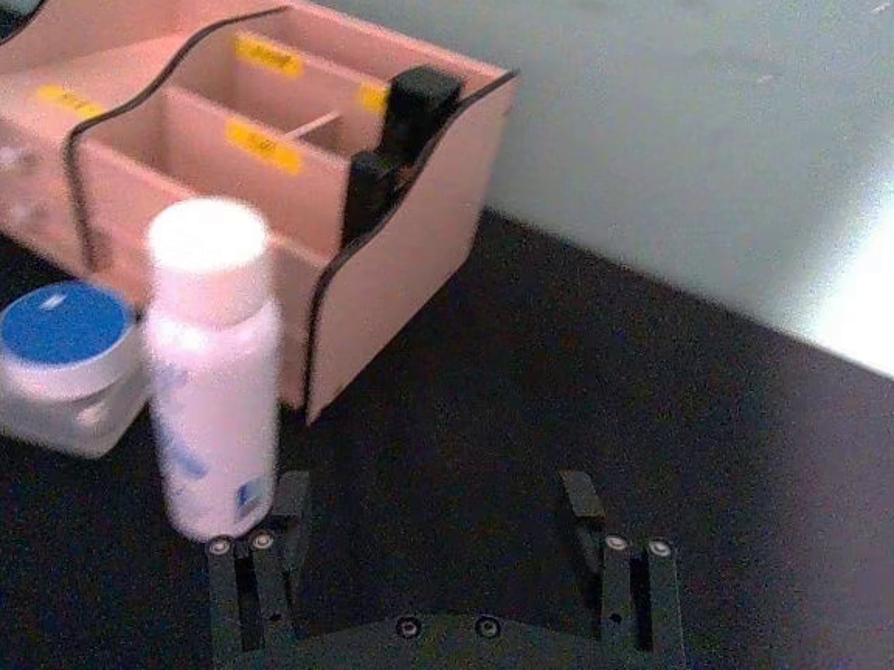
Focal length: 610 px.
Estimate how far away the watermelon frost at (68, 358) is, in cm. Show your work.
Actual size ≈ 7.4 cm
Edge pixels: (42, 445), (91, 285)
Size in the image = √((91 - 42)² + (445 - 285)²) = 167 px
Distance = focal length · actual size / size in the image = 610 · 7.4 / 167 = 27.0 cm
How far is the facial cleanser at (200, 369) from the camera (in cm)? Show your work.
Actual size ≈ 4.2 cm
Edge pixels: (148, 369), (280, 369)
Size in the image = 280 - 148 = 132 px
Distance = focal length · actual size / size in the image = 610 · 4.2 / 132 = 19.4 cm
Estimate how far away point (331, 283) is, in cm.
25.6
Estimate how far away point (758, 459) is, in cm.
34.5
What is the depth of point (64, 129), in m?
0.330
